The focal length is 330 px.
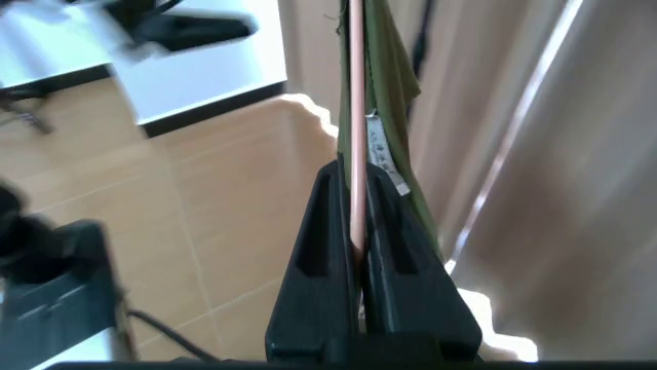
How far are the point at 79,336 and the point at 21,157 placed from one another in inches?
76.69

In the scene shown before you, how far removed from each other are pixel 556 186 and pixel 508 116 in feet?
0.570

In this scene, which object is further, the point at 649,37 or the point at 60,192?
the point at 60,192

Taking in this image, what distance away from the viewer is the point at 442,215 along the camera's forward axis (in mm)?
1051

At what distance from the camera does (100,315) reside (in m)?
0.447

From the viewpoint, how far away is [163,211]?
56.68 inches

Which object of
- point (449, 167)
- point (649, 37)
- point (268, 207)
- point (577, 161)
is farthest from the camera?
point (268, 207)

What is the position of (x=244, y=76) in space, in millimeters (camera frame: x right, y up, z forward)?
(-444, 592, 1834)

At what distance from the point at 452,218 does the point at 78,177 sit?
1743mm

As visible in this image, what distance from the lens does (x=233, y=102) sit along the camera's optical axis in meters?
1.862

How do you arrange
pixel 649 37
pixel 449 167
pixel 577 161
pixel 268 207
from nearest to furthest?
pixel 649 37
pixel 577 161
pixel 449 167
pixel 268 207

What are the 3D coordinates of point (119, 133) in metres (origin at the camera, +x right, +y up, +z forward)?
(-1.140, 0.281, 1.827)

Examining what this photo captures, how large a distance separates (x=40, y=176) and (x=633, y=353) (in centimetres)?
237.0

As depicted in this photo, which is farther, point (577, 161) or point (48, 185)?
point (48, 185)

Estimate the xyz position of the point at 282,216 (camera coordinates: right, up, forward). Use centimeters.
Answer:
(-17.0, -13.1, 133.8)

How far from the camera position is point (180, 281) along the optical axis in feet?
3.986

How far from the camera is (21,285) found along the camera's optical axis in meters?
0.464

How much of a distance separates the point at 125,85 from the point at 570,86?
1772 mm

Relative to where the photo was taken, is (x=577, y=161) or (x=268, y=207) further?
(x=268, y=207)

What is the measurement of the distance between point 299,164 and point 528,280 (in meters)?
0.973

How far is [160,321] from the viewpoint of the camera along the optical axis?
3.693 ft

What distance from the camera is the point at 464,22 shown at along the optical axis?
0.619 metres

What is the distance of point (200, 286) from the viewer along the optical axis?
1.193m
